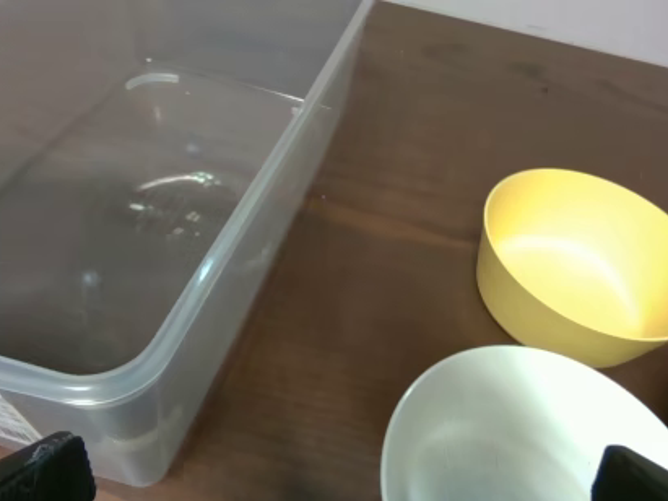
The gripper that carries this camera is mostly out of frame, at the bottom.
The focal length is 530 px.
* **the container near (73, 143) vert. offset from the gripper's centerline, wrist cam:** up: 18 mm
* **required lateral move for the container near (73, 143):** left
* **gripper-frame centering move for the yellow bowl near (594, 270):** right: 156 mm, down: 50 mm
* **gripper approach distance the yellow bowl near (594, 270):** 225 mm
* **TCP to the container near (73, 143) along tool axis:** 265 mm
